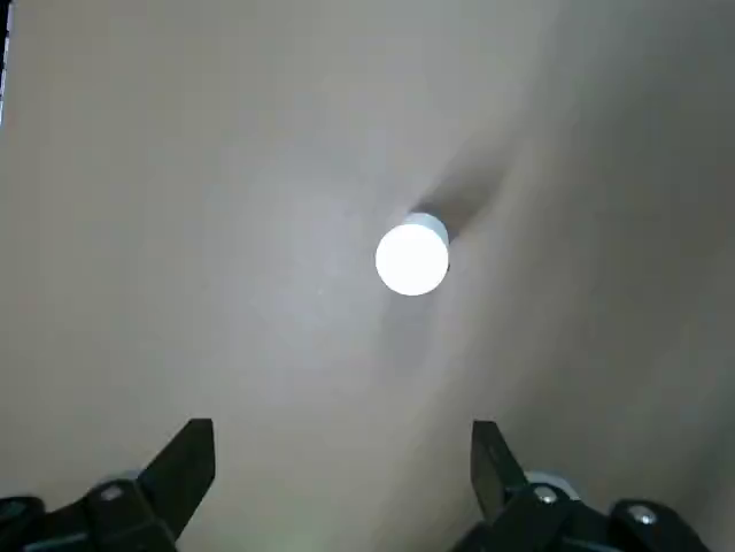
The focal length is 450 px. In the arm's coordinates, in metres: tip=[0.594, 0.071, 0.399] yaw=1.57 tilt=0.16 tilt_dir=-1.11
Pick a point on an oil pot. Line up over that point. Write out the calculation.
Oil pot: pixel (412, 257)
Going straight down, the gripper lands at: (402, 290)
Offset right in the picture ≈ 0.009 m
Offset up in the picture ≈ 0.028 m
Picture right, in the arm's axes = (cos(yaw), sin(yaw)) = (cos(1.57), sin(1.57)) = (0.001, 1.000)
Picture up, in the arm's axes = (-sin(yaw), cos(yaw)) = (-1.000, 0.001)
Move = offset right × picture right + offset up × picture up = 0.009 × (0.001, 1.000) + 0.028 × (-1.000, 0.001) = (-0.028, 0.009) m
Goal = tip + move = (0.594, 0.071) + (-0.028, 0.009) = (0.566, 0.080) m
Length of the move = √((-0.028)² + 0.009²) = 0.029 m
Lined up before the move (within 0.02 m)? 0.029 ≥ 0.02, so no
